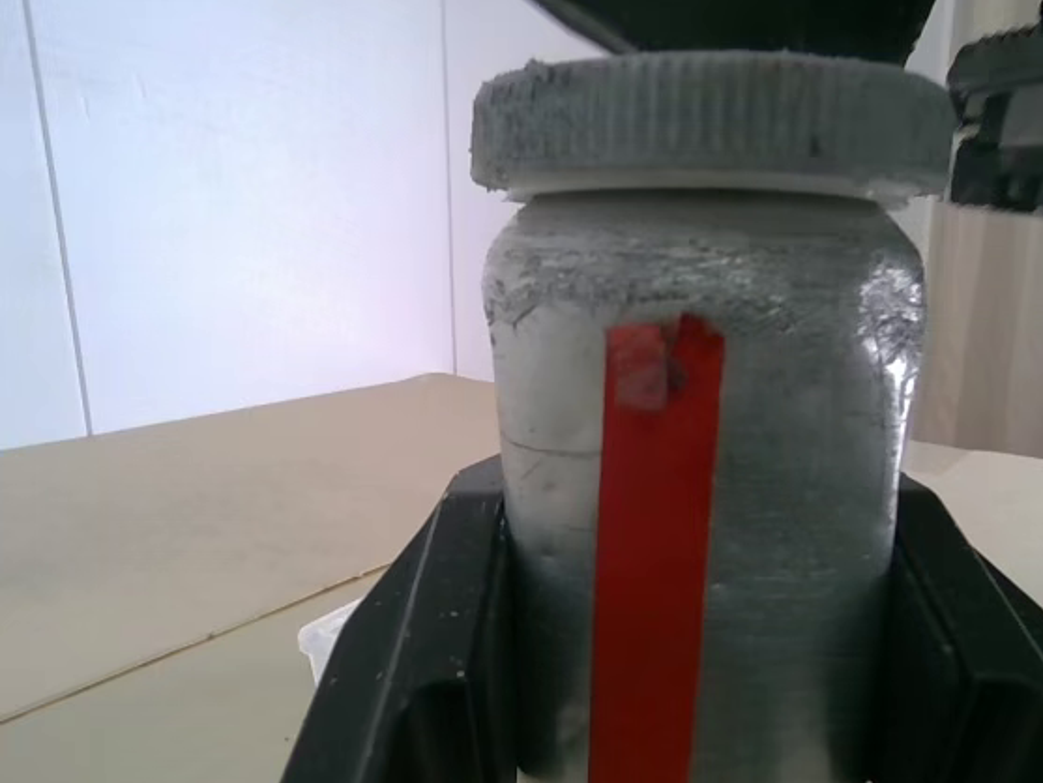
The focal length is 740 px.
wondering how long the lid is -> I make the lid about 0.043 meters.
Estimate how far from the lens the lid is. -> I'd say 0.057 meters.
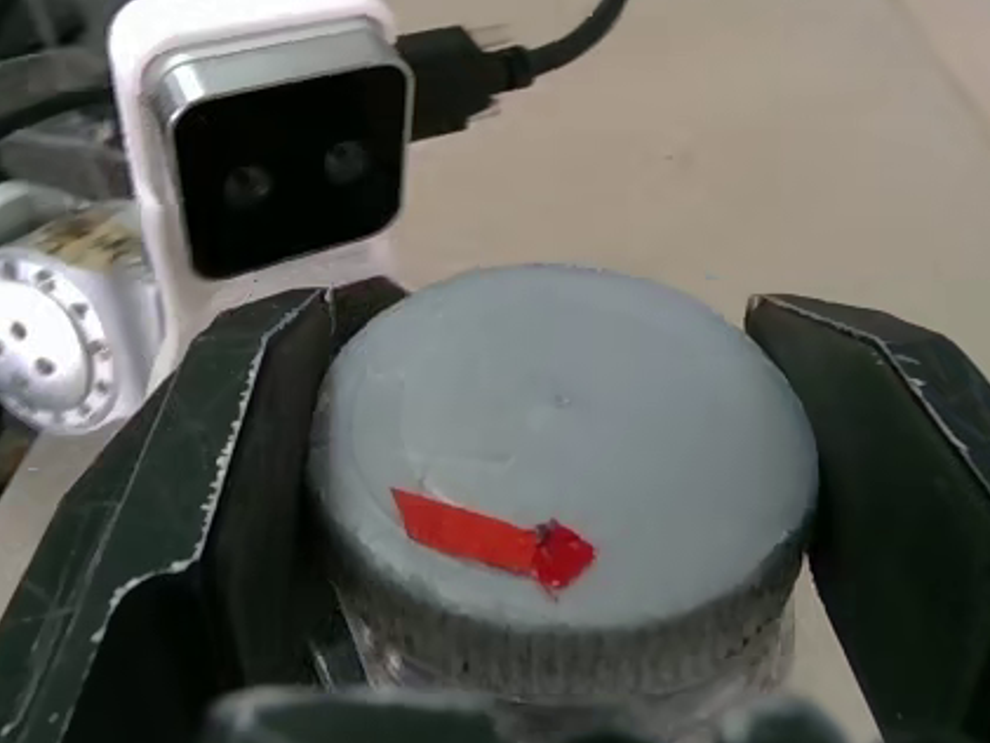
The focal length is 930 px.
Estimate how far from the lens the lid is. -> I'd say 0.077 meters.
